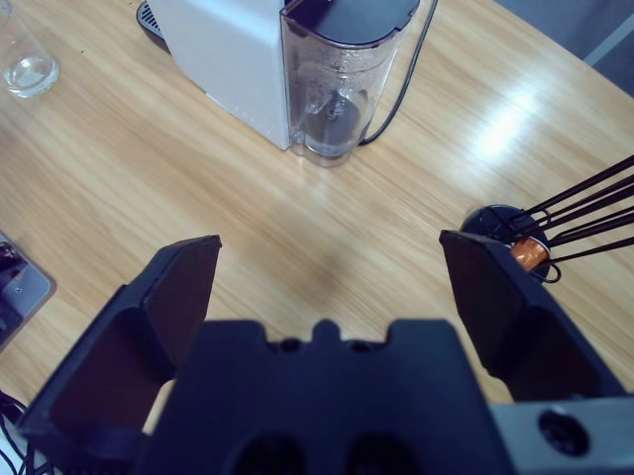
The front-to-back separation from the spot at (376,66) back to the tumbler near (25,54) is 0.11 m.
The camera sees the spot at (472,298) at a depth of 0.10 m.
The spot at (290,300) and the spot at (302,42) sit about 0.23 m from each other.
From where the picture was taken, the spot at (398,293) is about 0.33 m away.
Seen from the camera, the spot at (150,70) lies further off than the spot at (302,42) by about 0.16 m.
